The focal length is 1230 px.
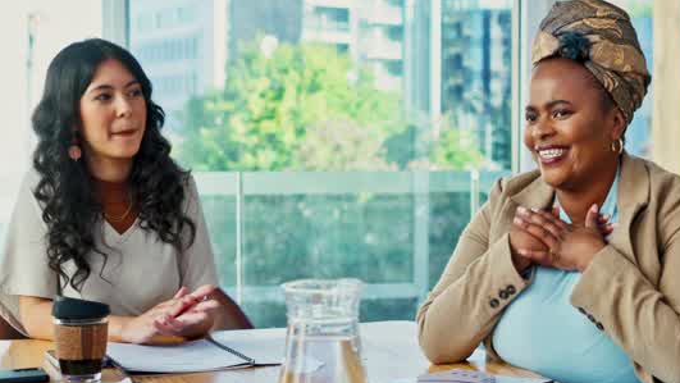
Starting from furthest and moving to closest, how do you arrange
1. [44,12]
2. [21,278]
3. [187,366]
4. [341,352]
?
[44,12] > [21,278] > [187,366] > [341,352]

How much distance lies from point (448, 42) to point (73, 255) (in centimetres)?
237

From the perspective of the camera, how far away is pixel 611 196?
247 centimetres

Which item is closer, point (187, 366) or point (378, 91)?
point (187, 366)

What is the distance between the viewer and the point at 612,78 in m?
2.44

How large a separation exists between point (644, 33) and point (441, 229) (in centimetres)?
126

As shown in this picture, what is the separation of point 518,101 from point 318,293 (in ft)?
11.4

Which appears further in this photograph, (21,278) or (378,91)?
(378,91)

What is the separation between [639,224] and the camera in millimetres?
2281

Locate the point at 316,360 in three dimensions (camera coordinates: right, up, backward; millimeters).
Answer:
(-27, -204, -1496)

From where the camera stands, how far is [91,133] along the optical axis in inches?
123

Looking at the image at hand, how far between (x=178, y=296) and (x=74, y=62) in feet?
3.44

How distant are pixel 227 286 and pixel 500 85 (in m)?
1.37

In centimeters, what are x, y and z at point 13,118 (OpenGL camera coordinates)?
(-112, 25, -440)

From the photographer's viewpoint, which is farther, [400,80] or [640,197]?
[400,80]

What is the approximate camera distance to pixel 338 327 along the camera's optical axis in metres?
1.50

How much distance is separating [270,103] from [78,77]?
1.59 m

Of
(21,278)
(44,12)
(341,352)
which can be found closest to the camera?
(341,352)

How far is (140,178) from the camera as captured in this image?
10.2 ft

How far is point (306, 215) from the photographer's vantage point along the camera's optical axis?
4680 mm

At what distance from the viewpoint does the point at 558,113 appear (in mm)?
2425

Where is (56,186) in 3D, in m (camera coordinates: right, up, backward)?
(-0.65, 0.01, -2.96)

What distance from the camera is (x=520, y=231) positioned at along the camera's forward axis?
7.44 feet
